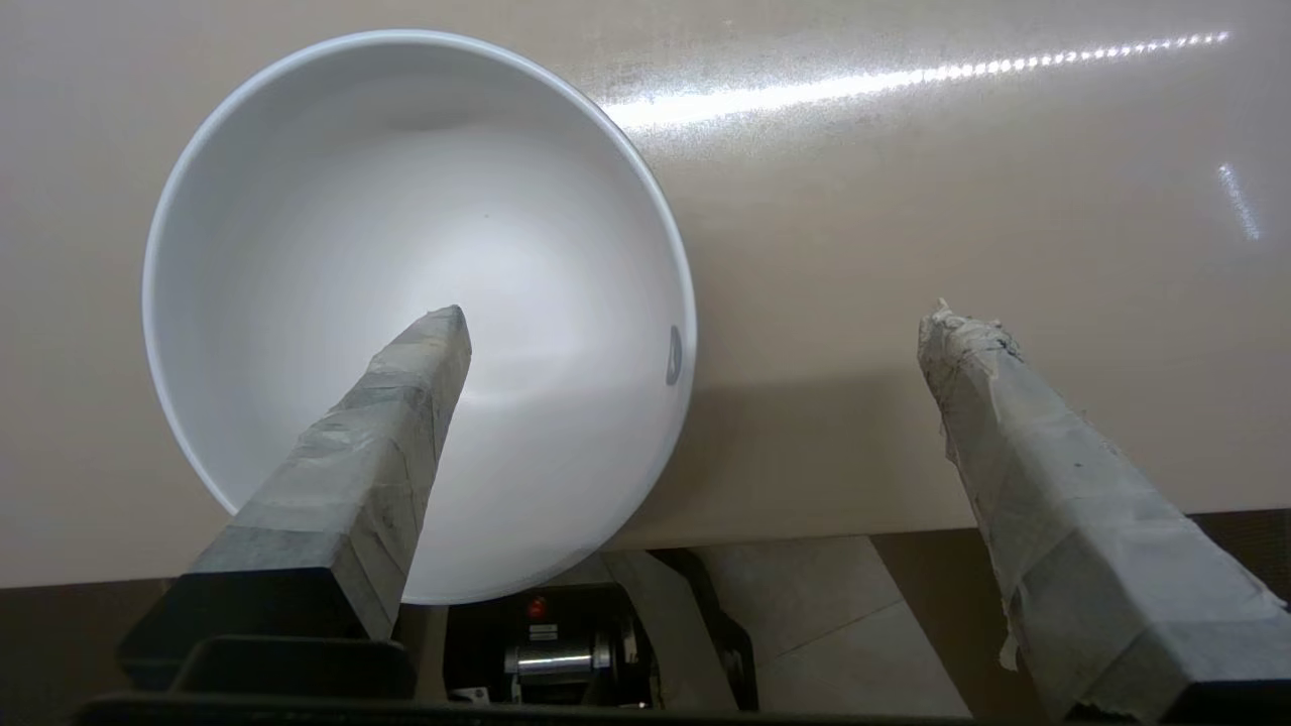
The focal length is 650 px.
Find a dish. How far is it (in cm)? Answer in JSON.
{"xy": [403, 232], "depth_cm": 16.6}
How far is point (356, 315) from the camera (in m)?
0.17
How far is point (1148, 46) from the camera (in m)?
0.17
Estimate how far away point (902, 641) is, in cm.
116.1
